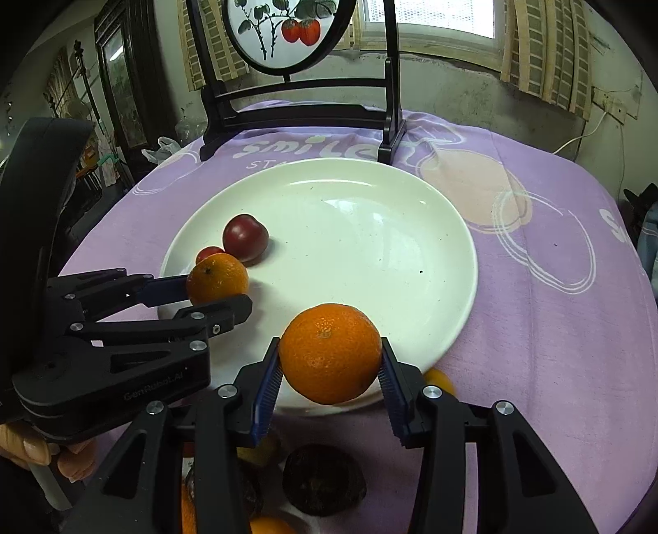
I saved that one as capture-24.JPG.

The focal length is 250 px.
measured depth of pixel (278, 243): 9 inches
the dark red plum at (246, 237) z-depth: 8 inches
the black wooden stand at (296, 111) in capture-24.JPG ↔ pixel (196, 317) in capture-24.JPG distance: 15 inches
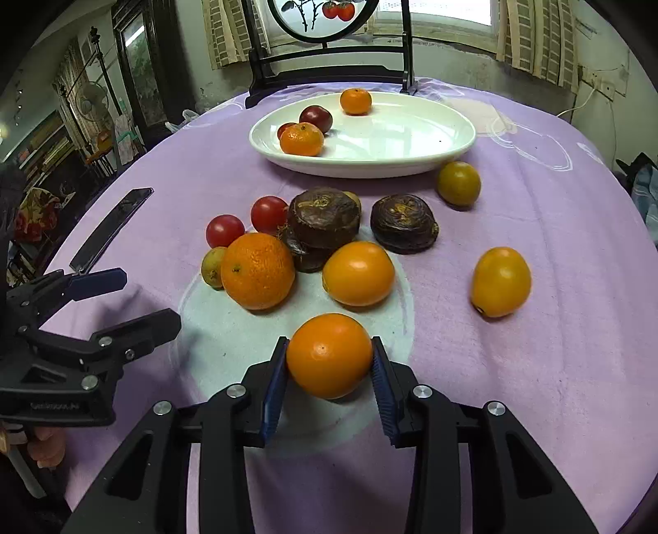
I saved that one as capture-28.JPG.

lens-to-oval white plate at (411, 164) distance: 7 inches
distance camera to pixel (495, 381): 4 inches
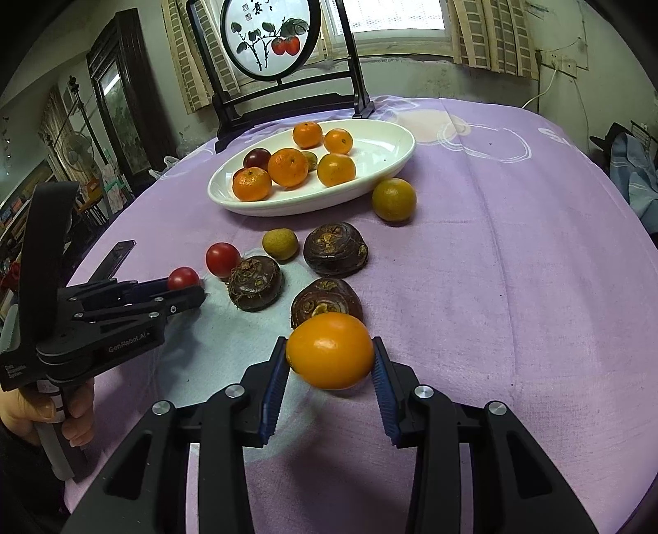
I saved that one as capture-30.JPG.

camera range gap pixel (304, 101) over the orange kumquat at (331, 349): 14 inches
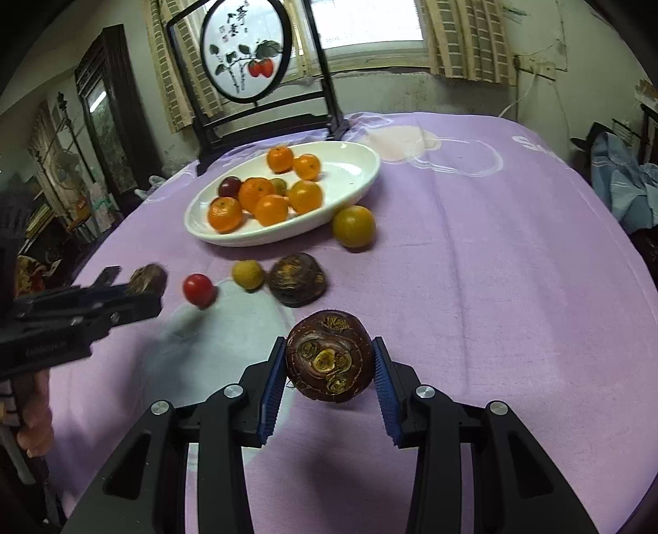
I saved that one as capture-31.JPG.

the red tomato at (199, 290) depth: 8 inches
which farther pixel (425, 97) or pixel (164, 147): pixel (164, 147)
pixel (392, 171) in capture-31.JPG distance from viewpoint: 12 inches
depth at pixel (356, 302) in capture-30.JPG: 6 inches
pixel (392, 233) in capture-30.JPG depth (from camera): 8 inches
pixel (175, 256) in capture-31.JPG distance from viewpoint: 11 inches
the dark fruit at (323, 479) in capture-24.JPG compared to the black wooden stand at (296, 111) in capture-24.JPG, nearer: the dark fruit
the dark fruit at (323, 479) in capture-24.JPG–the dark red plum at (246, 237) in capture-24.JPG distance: 7 inches
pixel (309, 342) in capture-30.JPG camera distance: 4 inches
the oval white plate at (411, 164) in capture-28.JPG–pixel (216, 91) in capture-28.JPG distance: 63 inches
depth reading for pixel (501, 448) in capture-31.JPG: 2 inches
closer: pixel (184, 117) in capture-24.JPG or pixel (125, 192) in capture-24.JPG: pixel (184, 117) in capture-24.JPG
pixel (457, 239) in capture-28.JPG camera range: 6 inches
